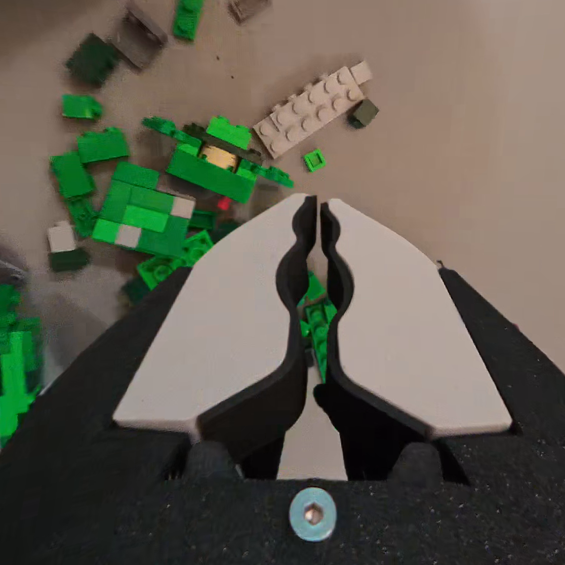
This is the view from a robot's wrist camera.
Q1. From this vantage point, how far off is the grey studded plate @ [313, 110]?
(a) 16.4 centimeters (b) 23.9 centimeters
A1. a

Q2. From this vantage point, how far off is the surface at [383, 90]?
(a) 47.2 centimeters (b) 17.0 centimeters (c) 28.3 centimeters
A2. b

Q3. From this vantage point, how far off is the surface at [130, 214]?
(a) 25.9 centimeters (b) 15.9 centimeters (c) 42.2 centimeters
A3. b

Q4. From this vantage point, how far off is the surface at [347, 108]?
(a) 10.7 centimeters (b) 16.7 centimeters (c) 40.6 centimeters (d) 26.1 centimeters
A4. b

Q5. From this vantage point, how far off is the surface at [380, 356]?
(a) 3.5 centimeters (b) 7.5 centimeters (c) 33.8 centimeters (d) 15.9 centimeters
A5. b

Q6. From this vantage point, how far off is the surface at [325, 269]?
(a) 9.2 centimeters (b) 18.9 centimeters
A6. b

